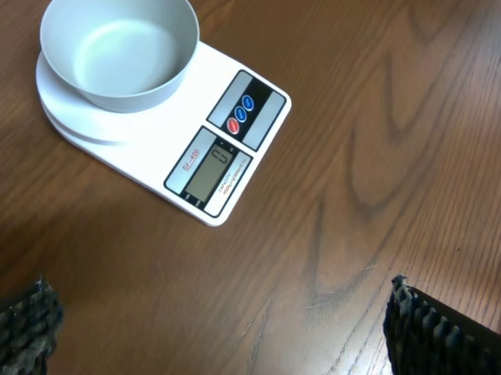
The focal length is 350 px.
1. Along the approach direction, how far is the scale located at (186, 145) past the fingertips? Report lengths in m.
~0.224 meters
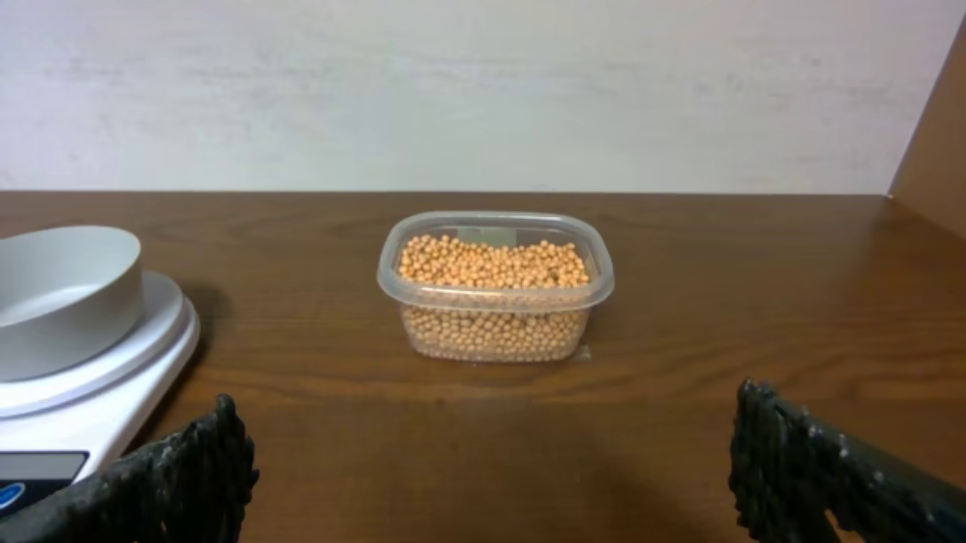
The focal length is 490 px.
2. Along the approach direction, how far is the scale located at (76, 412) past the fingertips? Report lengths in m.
~0.149 meters
